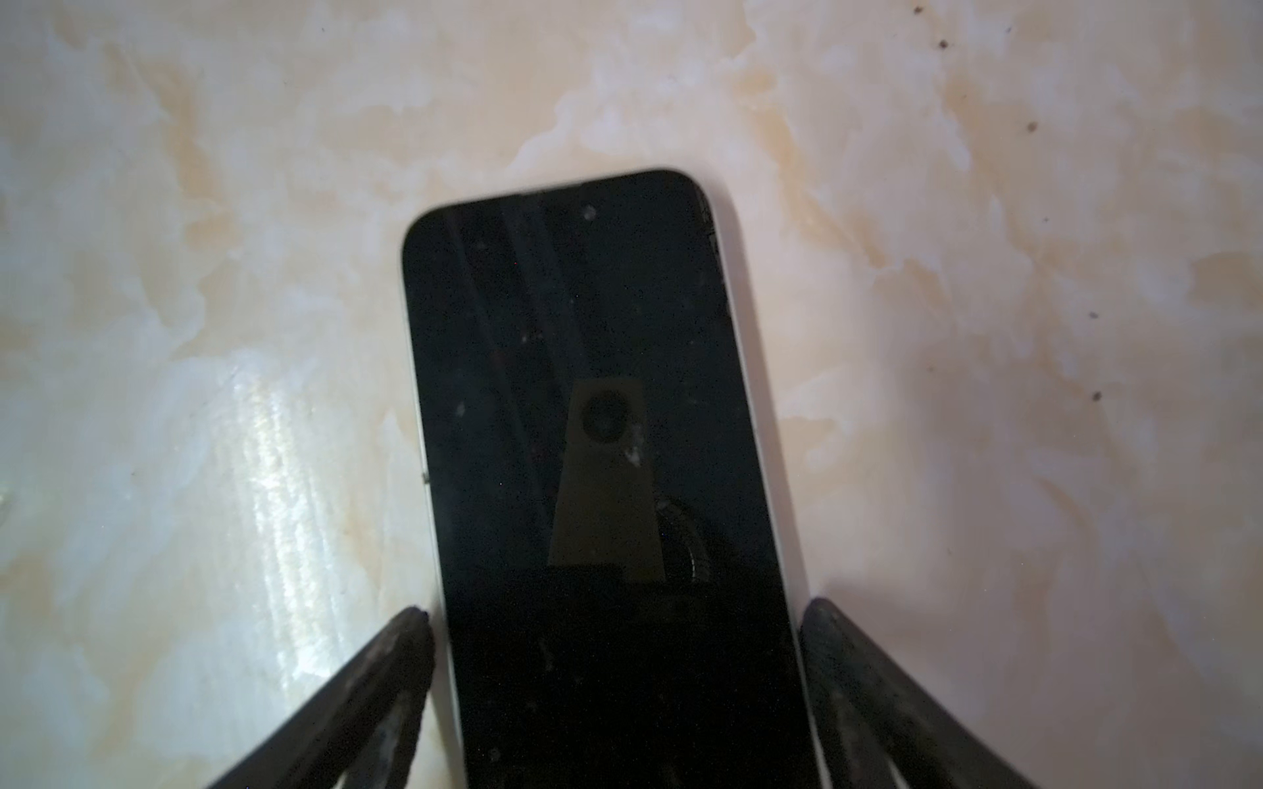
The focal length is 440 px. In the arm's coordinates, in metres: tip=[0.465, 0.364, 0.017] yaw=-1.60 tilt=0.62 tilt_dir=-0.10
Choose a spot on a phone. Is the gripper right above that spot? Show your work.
Phone: at (625, 647)
Spot straight below the gripper: (607, 626)
Gap right in the picture ≈ 0.003 m
Gap up in the picture ≈ -0.003 m
Picture right, in the arm's axes = (cos(yaw), sin(yaw)) = (cos(-1.60), sin(-1.60)) = (-0.029, -1.000)
Picture up, in the arm's axes = (-sin(yaw), cos(yaw)) = (1.000, -0.029)
Move = gap right × picture right + gap up × picture up = 0.003 × (-0.029, -1.000) + (-0.003) × (1.000, -0.029) = (-0.003, -0.003) m
Goal = tip + move = (0.465, 0.364) + (-0.003, -0.003) = (0.462, 0.361) m
Distance to move = √((-0.003)² + (-0.003)²) = 0.004 m
Lined up (within 0.02 m)? 0.004 < 0.02, so yes
